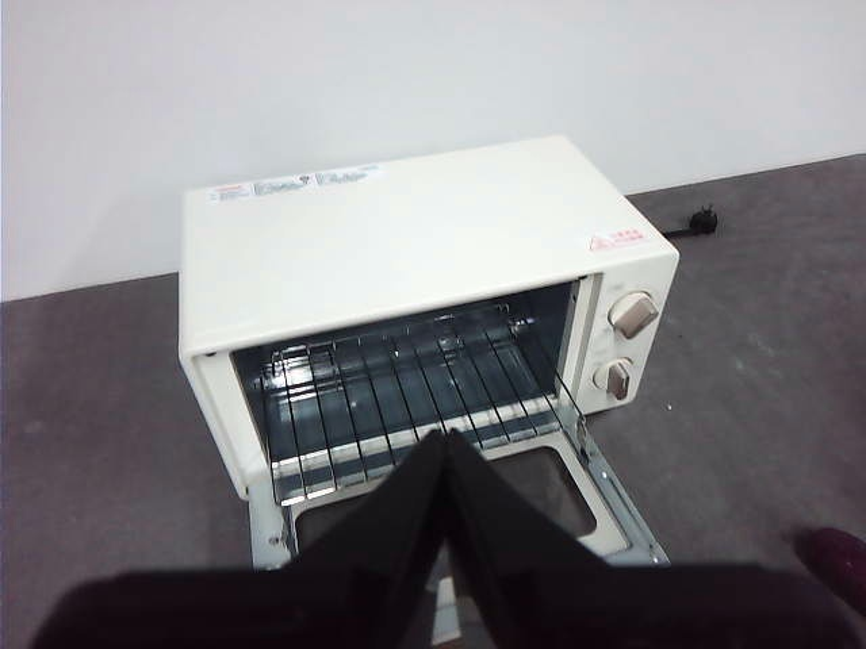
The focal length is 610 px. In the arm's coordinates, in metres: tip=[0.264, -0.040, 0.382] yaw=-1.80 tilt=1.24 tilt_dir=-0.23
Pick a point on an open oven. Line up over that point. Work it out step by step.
Open oven: at (407, 229)
Where the gripper would land: below the picture
Gap right in the picture ≈ -0.031 m
Gap up in the picture ≈ 0.342 m
Picture right, in the arm's axes = (cos(yaw), sin(yaw)) = (cos(-1.80), sin(-1.80)) = (-0.227, -0.974)
Picture up, in the arm's axes = (-sin(yaw), cos(yaw)) = (0.974, -0.227)
Move = gap right × picture right + gap up × picture up = -0.031 × (-0.227, -0.974) + 0.342 × (0.974, -0.227) = (0.340, -0.047) m
Target = tip + move = (0.264, -0.040) + (0.340, -0.047) = (0.604, -0.087) m
Length of the move = √(0.340² + (-0.047)²) = 0.343 m
Already lined up (within 0.02 m)? 0.343 ≥ 0.02, so no
